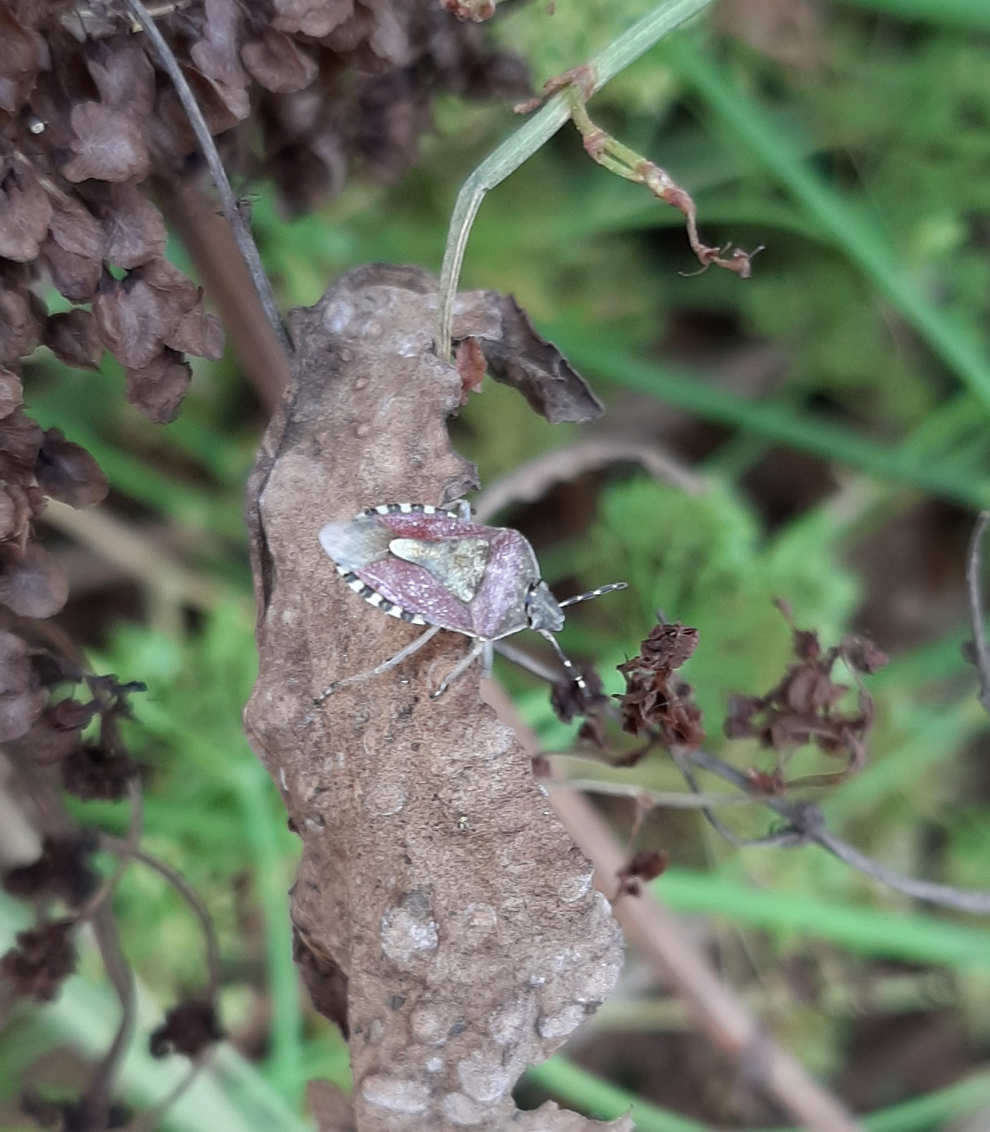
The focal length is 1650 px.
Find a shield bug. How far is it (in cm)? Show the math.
Pixel: (446, 581)
Edges: (322, 540), (622, 588)
Size in pixels = √((622 − 322)² + (588 − 540)²) = 304 px
Real size ≈ 1.4 cm
Depth = focal length × real size / size in pixels = 1650 × 1.4 / 304 = 7.6 cm
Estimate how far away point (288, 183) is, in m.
0.09
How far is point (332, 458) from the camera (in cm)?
7.4
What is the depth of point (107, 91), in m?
0.07
